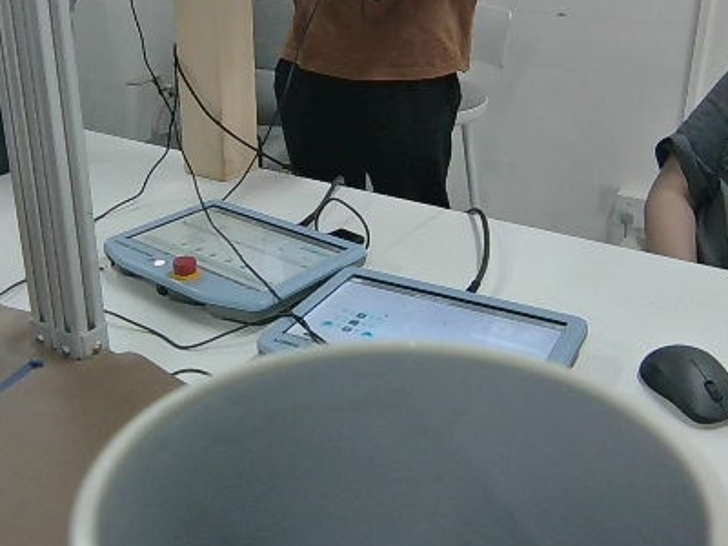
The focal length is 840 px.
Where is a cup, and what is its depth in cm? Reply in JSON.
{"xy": [377, 495], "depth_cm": 16.1}
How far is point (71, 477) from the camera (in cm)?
57.2
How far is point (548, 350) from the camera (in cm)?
85.0
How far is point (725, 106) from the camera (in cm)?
137.2
